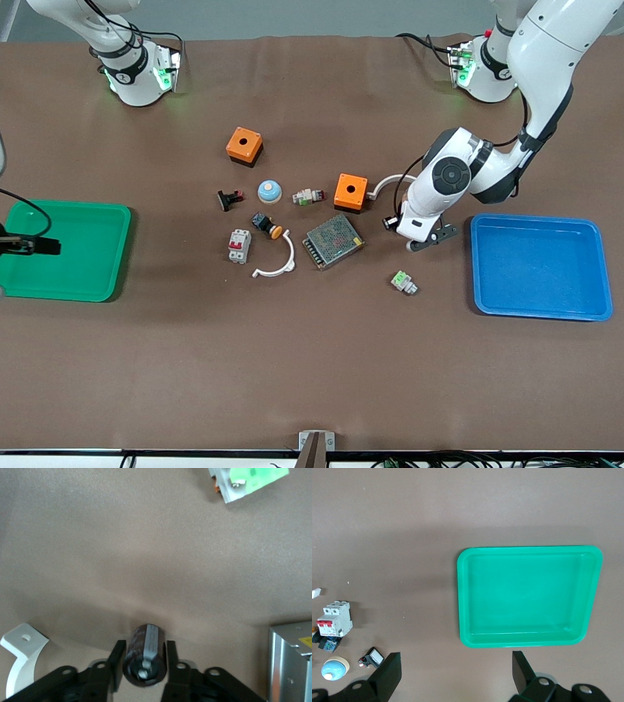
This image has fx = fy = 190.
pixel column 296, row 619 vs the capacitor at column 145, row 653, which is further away pixel column 296, row 619
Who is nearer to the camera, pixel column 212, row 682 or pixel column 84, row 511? pixel column 212, row 682
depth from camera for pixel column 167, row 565 6 in
